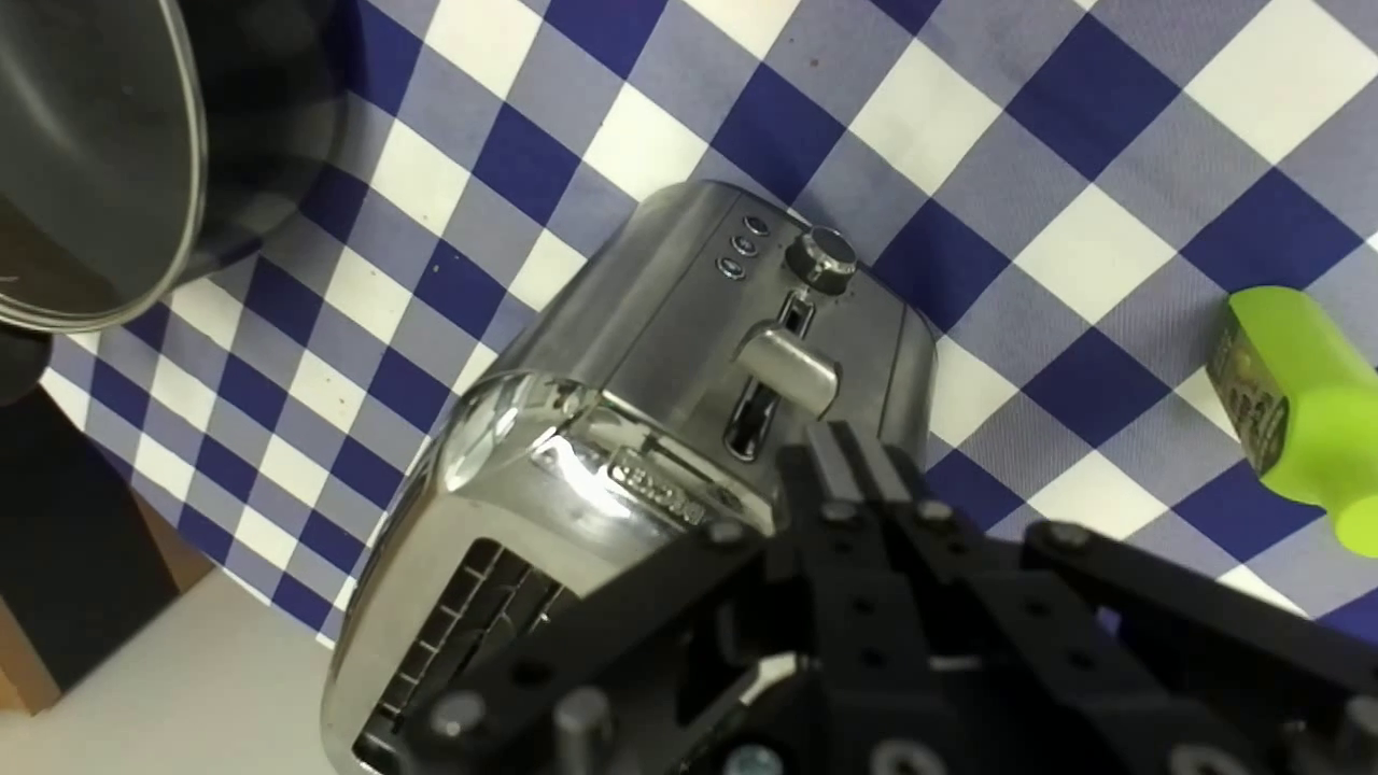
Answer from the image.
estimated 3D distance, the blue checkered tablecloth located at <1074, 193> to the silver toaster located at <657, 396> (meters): 0.199
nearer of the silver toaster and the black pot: silver toaster
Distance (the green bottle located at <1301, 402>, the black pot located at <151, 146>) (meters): 0.473
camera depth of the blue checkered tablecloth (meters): 0.306
